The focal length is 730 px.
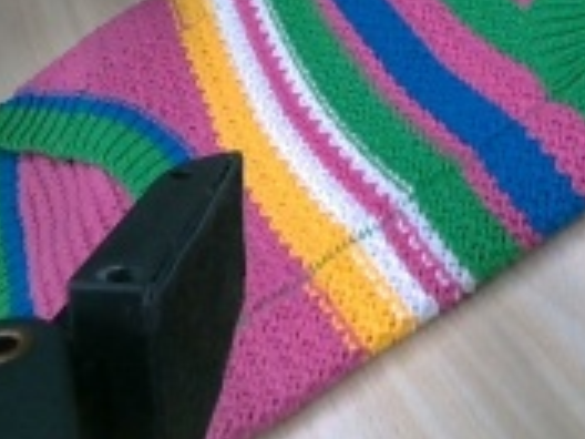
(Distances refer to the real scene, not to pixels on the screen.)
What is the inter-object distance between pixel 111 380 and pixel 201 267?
0.60 inches

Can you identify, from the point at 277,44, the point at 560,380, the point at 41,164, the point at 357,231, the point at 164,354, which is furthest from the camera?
the point at 41,164

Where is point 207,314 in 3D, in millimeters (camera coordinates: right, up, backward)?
(-9, -10, -83)

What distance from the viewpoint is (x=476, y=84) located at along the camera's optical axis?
7.64 inches

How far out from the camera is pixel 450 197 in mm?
182

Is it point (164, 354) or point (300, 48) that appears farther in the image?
point (300, 48)

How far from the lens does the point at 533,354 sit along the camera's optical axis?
0.167 m

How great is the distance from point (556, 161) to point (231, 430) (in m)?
0.103

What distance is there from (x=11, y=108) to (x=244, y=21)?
9.1cm

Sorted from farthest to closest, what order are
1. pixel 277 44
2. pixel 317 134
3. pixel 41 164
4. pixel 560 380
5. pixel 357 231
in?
pixel 41 164 → pixel 277 44 → pixel 317 134 → pixel 357 231 → pixel 560 380

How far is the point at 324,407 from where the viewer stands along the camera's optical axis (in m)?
0.183

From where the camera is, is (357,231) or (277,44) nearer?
(357,231)

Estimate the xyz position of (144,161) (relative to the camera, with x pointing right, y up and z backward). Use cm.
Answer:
(-4.6, 1.9, -23.3)

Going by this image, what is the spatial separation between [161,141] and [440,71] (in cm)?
9.2

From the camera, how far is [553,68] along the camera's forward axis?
7.29 inches

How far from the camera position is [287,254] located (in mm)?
197

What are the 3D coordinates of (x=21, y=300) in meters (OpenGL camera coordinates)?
(-0.081, -0.024, -0.234)

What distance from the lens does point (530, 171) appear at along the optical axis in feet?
0.571

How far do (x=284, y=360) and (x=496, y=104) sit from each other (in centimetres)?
8.6

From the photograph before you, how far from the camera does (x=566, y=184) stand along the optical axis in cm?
17.0

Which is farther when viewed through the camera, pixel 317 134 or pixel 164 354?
pixel 317 134

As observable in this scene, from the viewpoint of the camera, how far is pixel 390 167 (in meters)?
0.195

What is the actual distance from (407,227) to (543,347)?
4.4 cm
